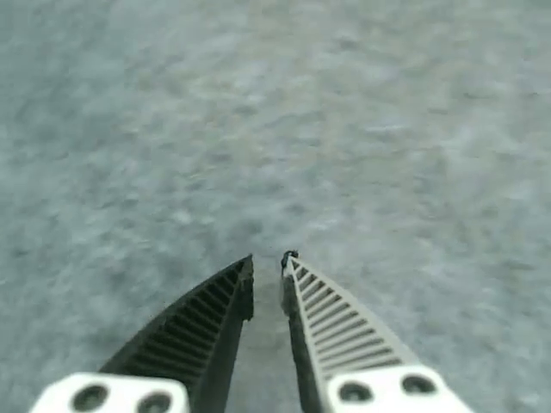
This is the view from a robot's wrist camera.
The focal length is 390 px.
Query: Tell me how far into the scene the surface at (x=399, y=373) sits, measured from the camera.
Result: 3.0 in or so.
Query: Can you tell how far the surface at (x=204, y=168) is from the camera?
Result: Close to 5.3 in.
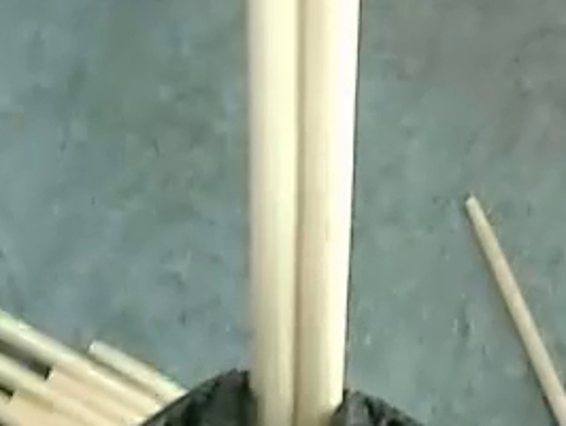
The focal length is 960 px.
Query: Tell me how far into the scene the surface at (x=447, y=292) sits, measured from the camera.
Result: 14.6 in or so.
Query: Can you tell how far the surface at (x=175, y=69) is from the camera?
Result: Close to 16.4 in.
